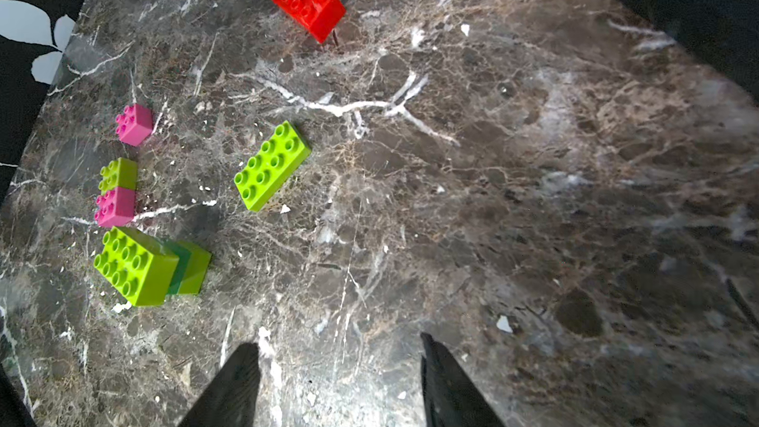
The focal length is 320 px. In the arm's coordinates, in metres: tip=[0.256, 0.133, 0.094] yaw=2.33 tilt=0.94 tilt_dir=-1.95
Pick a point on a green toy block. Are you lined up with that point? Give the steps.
Green toy block: at (285, 150)
Going straight down, the gripper lands at: (420, 332)
Gap right in the picture ~ -0.086 m
Gap up in the picture ~ 0.109 m
Picture right, in the arm's axes = (cos(yaw), sin(yaw)) = (cos(2.33), sin(2.33)) = (-0.688, 0.725)
Picture up, in the arm's axes = (-sin(yaw), cos(yaw)) = (-0.725, -0.688)
Move = gap right * picture right + gap up * picture up = -0.086 * (-0.688, 0.725) + 0.109 * (-0.725, -0.688) = (-0.020, -0.137) m
Goal = tip + move = (0.256, 0.133) + (-0.020, -0.137) = (0.236, -0.004) m
Length of the move = sqrt((-0.020)**2 + (-0.137)**2) = 0.138 m
Lined up (within 0.02 m)? 0.138 >= 0.02, so no
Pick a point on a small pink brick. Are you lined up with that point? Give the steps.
Small pink brick: at (134, 123)
Going straight down, the gripper lands at: (420, 332)
Gap right in the picture ~ -0.294 m
Gap up in the picture ~ 0.181 m
Picture right, in the arm's axes = (cos(yaw), sin(yaw)) = (cos(2.33), sin(2.33)) = (-0.688, 0.725)
Picture up, in the arm's axes = (-sin(yaw), cos(yaw)) = (-0.725, -0.688)
Move = gap right * picture right + gap up * picture up = -0.294 * (-0.688, 0.725) + 0.181 * (-0.725, -0.688) = (0.071, -0.338) m
Goal = tip + move = (0.256, 0.133) + (0.071, -0.338) = (0.327, -0.205) m
Length of the move = sqrt(0.071**2 + (-0.338)**2) = 0.345 m
Lined up (within 0.02 m)? 0.345 >= 0.02, so no
